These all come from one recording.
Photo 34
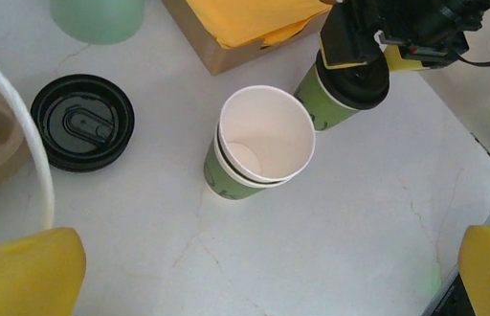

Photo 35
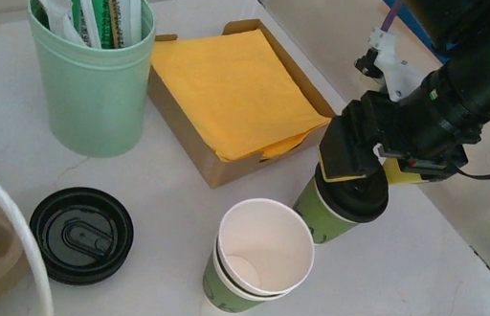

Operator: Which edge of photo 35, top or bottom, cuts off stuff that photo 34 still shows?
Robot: bottom
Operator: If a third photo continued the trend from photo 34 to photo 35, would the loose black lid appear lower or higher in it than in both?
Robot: lower
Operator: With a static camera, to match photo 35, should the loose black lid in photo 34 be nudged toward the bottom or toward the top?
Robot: toward the bottom
